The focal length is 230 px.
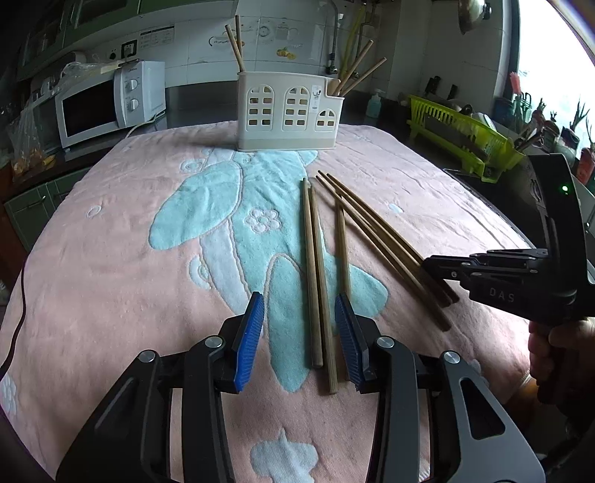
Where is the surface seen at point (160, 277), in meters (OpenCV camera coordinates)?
(-0.113, 0.030, 0.161)

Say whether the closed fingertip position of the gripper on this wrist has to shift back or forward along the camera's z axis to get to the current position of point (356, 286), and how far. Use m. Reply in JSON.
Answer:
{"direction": "forward", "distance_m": 0.052}

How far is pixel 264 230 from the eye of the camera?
0.224 meters

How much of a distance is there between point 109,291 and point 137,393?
0.149m

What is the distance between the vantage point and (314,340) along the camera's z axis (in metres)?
0.141

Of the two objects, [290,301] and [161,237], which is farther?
[161,237]

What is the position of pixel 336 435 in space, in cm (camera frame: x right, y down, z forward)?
(2.1, 11.1, 9.4)

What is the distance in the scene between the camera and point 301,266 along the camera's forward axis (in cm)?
19.2

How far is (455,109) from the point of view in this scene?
621mm

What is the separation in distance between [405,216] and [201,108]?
1.011 m

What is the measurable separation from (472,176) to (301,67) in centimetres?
93.7

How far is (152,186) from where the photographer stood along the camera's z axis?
0.857ft

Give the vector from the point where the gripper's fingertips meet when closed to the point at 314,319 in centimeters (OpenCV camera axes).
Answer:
(1.1, 2.1, 2.3)

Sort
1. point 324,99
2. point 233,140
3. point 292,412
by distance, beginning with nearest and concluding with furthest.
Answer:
point 292,412
point 324,99
point 233,140

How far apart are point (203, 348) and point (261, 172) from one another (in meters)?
0.279

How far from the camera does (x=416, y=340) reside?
0.475 ft

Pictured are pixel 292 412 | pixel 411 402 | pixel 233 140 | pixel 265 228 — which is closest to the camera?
pixel 411 402

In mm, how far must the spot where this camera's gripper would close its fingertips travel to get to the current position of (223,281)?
71

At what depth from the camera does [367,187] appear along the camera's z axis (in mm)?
319

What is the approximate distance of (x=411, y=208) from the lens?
0.291 m

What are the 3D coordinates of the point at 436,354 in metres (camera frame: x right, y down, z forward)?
(0.102, 0.086, 0.135)

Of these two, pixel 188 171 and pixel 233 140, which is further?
pixel 233 140

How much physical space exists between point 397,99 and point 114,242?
1344mm

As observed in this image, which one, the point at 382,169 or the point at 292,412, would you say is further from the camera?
the point at 382,169

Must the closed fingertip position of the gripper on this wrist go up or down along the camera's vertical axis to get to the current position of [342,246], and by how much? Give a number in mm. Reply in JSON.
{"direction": "up", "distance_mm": 29}

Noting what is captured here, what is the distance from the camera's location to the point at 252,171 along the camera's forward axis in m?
0.312

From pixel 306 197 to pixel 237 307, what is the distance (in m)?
0.158
